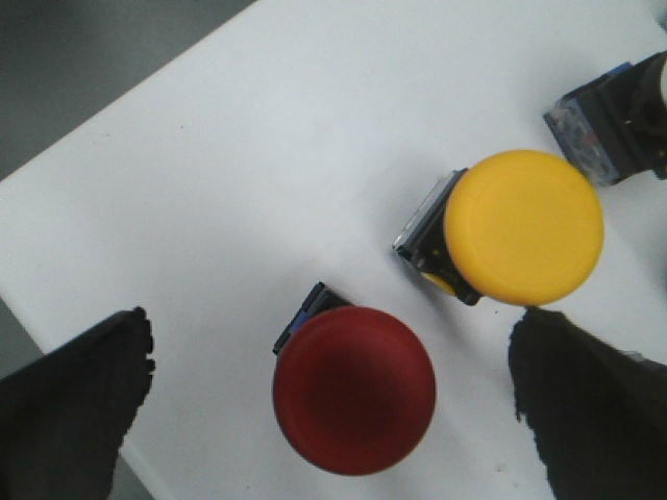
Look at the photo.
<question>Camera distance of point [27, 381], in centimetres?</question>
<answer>7.8 centimetres.</answer>
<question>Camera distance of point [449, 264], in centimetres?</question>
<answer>15.7 centimetres.</answer>
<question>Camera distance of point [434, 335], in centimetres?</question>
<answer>19.6 centimetres.</answer>
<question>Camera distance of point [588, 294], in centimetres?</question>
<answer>20.0 centimetres.</answer>
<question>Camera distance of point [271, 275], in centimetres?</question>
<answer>19.4 centimetres.</answer>
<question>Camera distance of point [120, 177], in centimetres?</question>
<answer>19.3 centimetres.</answer>
